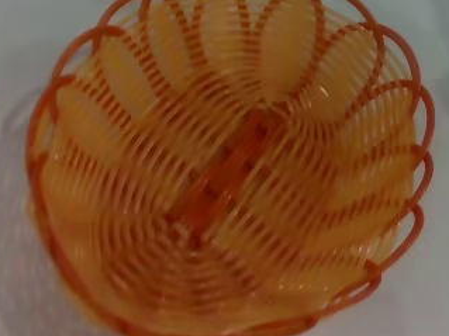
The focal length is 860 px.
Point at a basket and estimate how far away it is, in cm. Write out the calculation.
Location: (228, 155)
Edges: (27, 158), (429, 158)
Apparent size = 429 - 27 = 402 px
Real size ≈ 14.9 cm
Distance = focal length * real size / apparent size = 860 * 14.9 / 402 = 31.9 cm
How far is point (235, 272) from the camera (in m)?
0.305
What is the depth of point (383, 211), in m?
0.311
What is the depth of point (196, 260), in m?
0.304
